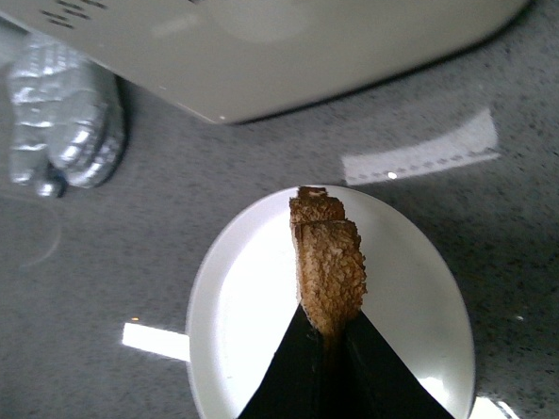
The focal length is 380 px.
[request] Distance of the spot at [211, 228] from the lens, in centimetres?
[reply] 30.3cm
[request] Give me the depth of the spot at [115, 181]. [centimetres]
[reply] 39.3cm
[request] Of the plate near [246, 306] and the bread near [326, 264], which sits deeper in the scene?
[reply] the plate
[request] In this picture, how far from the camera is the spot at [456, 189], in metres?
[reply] 0.205m
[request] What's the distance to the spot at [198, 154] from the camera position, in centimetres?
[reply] 33.0cm
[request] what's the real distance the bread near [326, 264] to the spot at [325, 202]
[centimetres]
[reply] 2.1cm
